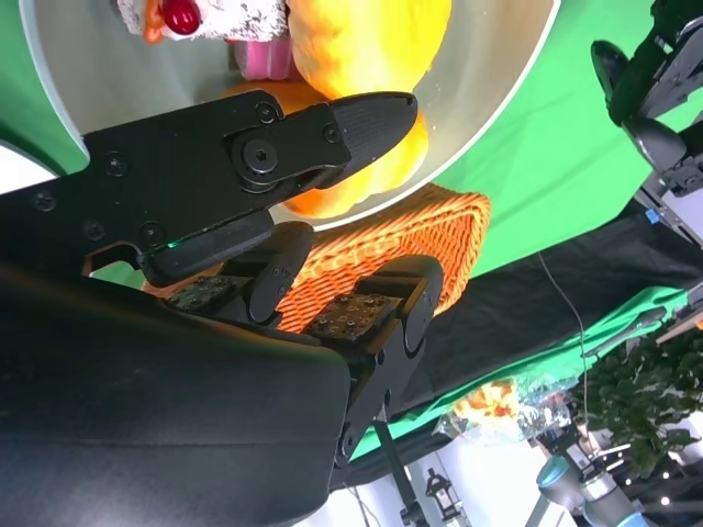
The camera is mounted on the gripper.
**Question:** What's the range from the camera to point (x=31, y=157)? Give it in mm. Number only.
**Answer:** 223

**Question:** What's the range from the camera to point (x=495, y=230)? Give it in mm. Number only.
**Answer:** 530

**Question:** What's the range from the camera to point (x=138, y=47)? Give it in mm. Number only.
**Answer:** 184

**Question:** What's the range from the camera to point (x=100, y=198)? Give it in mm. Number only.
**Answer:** 67

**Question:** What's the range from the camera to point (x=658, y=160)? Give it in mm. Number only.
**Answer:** 218

